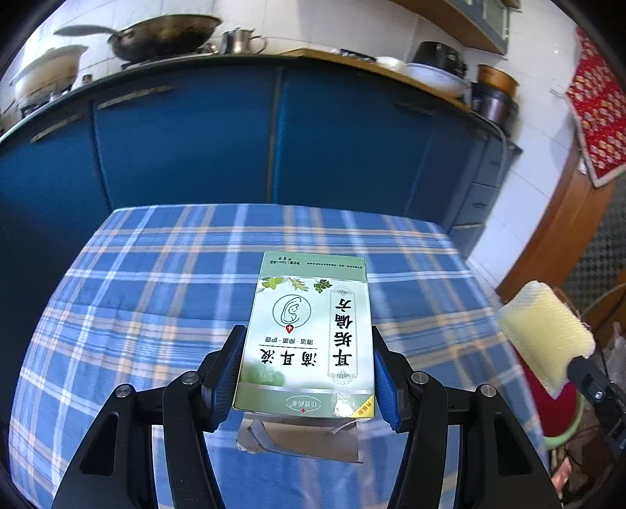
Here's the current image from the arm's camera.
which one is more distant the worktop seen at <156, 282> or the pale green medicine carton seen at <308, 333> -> The worktop.
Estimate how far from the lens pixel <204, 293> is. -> 22.0 cm.
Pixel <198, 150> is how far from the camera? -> 40.9 cm.
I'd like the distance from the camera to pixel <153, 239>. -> 26.8 cm.
